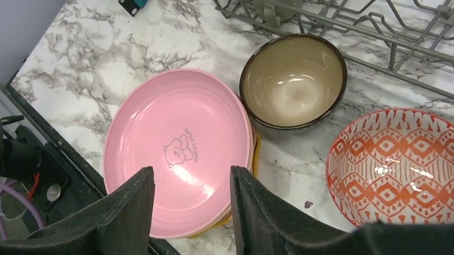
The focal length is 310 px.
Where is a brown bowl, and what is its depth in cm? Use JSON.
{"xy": [293, 84], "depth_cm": 37.4}
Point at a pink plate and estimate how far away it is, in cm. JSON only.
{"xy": [180, 151], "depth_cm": 37.5}
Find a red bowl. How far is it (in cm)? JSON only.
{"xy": [395, 165], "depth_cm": 30.3}
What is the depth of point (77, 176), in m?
0.50
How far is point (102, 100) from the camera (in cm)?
52.9
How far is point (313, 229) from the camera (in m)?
0.07
